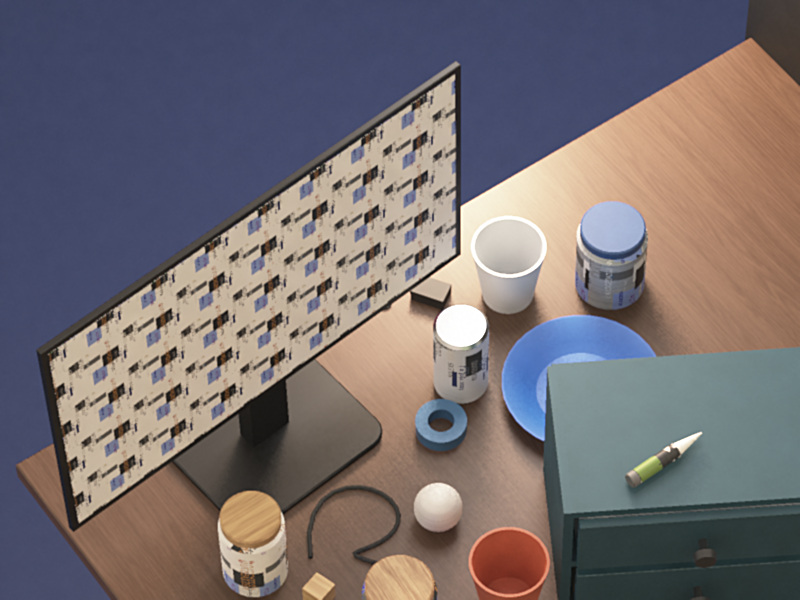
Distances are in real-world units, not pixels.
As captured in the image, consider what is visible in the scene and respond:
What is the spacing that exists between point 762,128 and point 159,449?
0.944 m

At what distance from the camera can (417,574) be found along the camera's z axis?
3.778 meters

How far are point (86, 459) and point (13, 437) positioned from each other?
1350mm

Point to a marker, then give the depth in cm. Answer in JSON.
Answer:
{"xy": [658, 461], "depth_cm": 372.1}

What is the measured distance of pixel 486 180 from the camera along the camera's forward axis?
5.324 m

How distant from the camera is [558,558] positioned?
3.835 metres

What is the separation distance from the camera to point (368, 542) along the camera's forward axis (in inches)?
155.30

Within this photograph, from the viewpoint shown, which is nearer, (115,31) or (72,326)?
(72,326)

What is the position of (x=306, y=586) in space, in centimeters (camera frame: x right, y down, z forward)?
(-10.7, 32.9, 388.1)

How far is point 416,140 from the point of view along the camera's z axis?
3.777 metres

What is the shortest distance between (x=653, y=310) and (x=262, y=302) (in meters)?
0.582

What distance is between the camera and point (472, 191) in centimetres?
531.2

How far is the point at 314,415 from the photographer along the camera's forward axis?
4.035 metres

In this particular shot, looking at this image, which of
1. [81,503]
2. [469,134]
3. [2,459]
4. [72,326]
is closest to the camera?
[72,326]

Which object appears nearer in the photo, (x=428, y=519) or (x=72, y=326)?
(x=72, y=326)

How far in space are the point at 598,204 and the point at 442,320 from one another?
25.4 centimetres

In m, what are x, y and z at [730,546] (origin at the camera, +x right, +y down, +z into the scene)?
(0.368, 0.275, 3.764)

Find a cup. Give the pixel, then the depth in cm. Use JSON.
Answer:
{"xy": [509, 565], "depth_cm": 389.5}

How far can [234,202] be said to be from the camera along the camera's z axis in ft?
17.410
